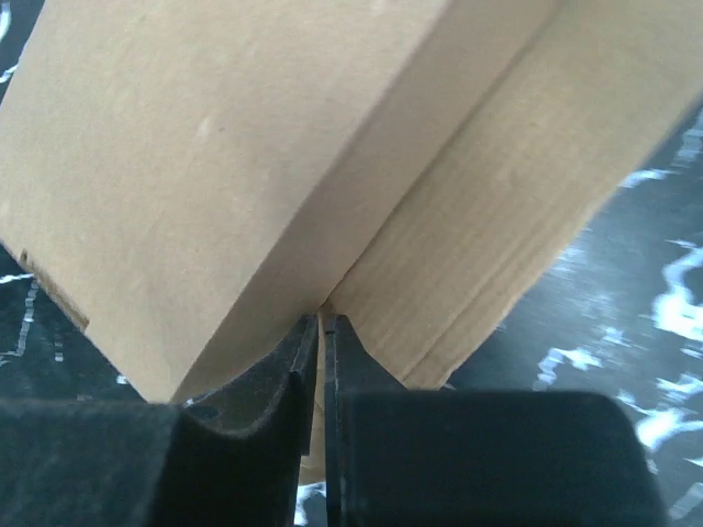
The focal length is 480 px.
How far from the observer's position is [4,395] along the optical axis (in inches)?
8.24

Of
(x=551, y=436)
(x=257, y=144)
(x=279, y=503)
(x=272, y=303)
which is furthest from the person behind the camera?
(x=272, y=303)

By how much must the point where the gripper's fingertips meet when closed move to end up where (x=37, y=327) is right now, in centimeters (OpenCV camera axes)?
(-12.4, 0.8, 5.0)

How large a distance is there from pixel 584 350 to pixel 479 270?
0.040m

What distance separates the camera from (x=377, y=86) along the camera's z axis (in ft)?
0.302

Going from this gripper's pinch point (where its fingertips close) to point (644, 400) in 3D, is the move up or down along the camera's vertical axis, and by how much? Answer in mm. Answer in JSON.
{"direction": "down", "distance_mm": 22}

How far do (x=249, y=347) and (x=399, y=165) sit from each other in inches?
2.47

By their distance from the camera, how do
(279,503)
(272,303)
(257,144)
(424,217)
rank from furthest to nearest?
(424,217), (272,303), (257,144), (279,503)

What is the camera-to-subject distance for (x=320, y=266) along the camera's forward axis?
131 mm

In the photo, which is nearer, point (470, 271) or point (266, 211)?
point (266, 211)

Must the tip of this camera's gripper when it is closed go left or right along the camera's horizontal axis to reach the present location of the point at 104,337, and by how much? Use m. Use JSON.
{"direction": "left", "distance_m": 0.053}

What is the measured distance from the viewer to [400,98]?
98 millimetres

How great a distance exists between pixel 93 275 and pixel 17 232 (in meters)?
0.030

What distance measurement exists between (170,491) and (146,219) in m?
0.085

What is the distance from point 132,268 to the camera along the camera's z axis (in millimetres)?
113

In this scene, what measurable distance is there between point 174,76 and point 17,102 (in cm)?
5.2

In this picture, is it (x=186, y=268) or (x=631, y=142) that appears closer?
(x=186, y=268)

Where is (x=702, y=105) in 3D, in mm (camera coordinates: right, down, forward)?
(96, -43, 131)

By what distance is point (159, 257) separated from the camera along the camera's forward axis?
0.110 metres

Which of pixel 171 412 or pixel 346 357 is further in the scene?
pixel 346 357

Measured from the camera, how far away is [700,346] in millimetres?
138

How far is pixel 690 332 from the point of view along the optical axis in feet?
0.454

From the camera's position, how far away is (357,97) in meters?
0.093

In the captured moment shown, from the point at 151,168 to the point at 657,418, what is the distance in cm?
15.8

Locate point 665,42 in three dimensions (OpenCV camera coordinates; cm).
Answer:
(8.4, -6.0, 12.9)

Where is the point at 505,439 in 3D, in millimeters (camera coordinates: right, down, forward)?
(10, 12, 32)

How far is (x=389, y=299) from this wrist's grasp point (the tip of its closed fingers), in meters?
0.024
